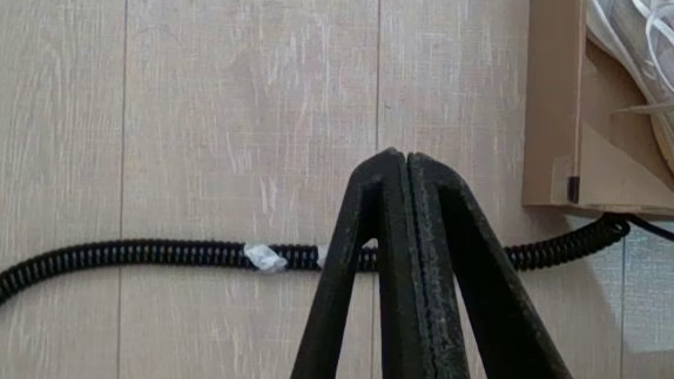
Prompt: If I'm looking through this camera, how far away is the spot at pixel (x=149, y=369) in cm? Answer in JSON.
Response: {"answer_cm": 63.0}

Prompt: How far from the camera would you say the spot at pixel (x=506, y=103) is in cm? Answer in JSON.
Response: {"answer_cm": 64.8}

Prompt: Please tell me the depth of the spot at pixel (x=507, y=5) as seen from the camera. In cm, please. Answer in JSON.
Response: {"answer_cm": 65.1}

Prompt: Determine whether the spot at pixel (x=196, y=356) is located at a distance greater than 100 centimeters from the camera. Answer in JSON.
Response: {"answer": false}

